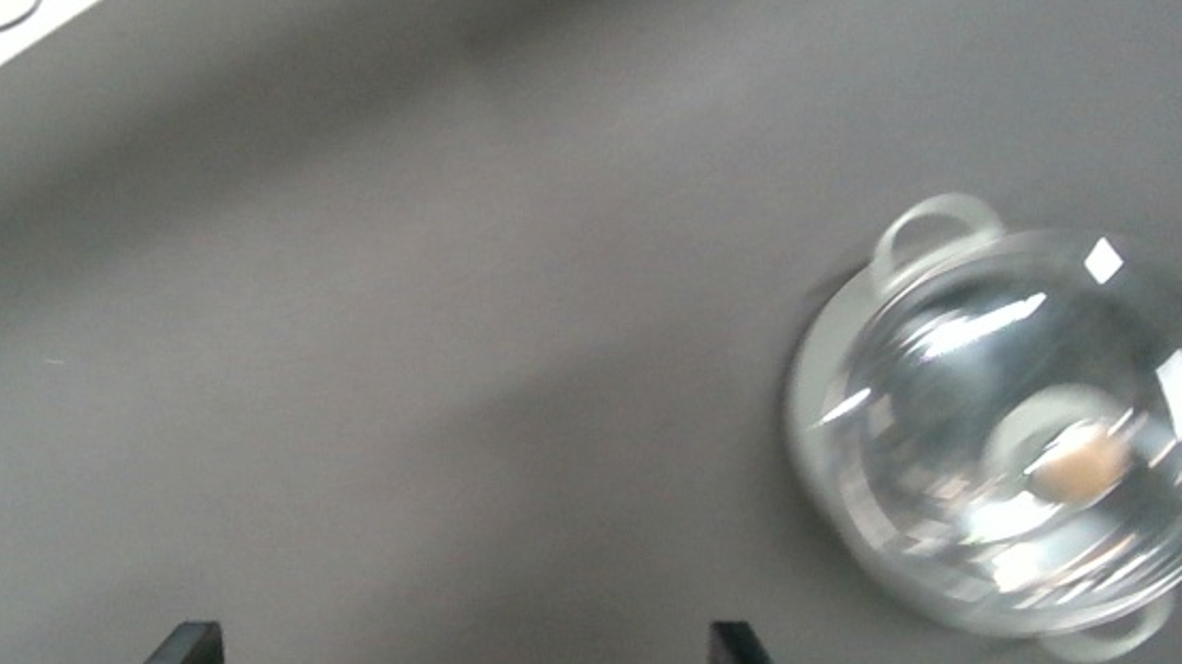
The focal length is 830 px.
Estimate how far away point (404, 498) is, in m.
0.697
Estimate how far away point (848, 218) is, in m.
0.611
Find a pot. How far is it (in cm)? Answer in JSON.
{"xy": [984, 410], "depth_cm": 59.3}
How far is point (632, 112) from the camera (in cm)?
62.4
